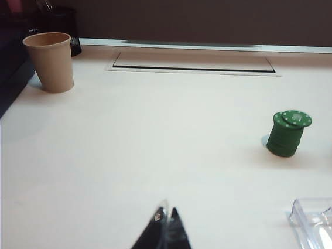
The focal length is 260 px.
If I'm looking through this camera, how far away is the paper cup located at (51, 61)?
about 0.455 metres

If I'm looking through this camera, how far away is the chip located at (296, 118)?
about 0.354 metres

Give me a length estimate for the paper cup located at (51, 61).
about 0.109 metres

